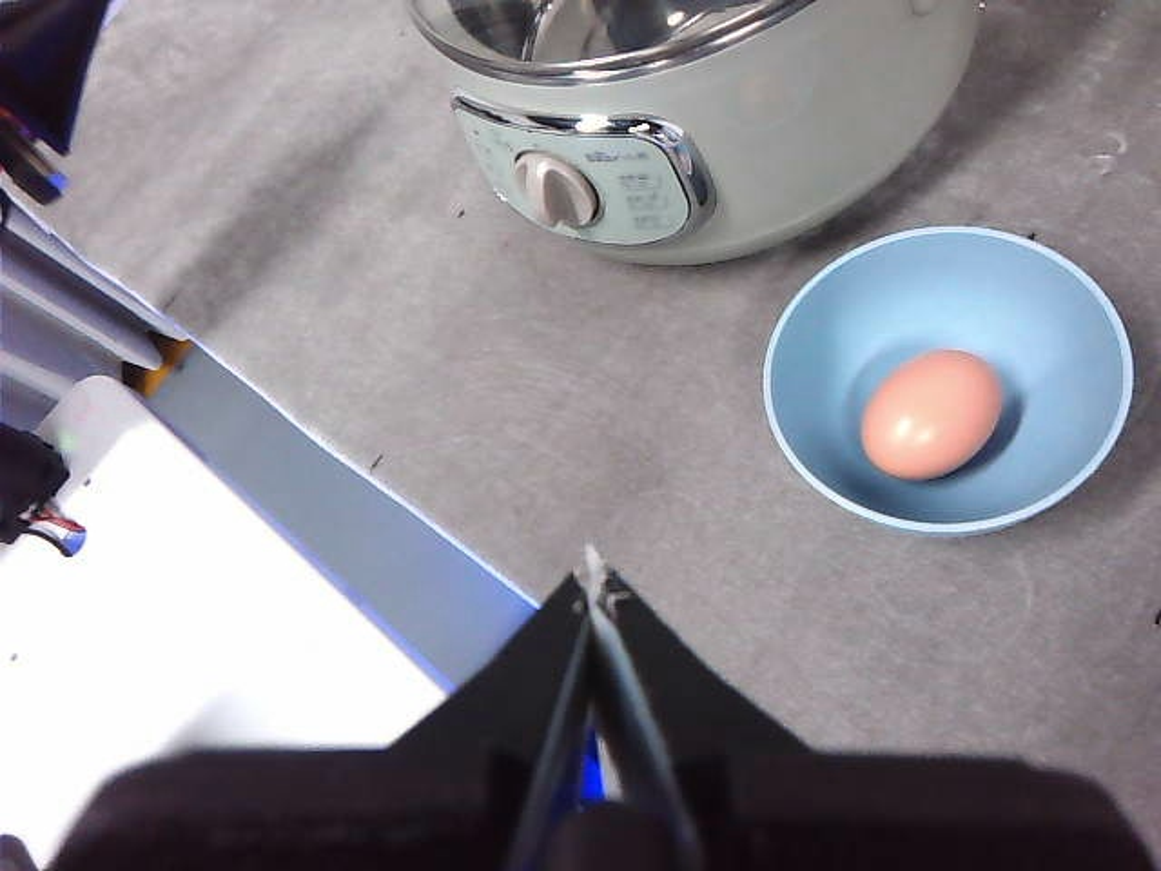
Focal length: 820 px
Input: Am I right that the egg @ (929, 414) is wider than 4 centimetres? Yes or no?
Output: Yes.
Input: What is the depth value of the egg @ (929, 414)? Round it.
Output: About 30 centimetres.
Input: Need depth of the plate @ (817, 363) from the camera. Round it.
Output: About 34 centimetres.
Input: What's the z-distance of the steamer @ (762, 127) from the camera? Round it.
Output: About 31 centimetres.
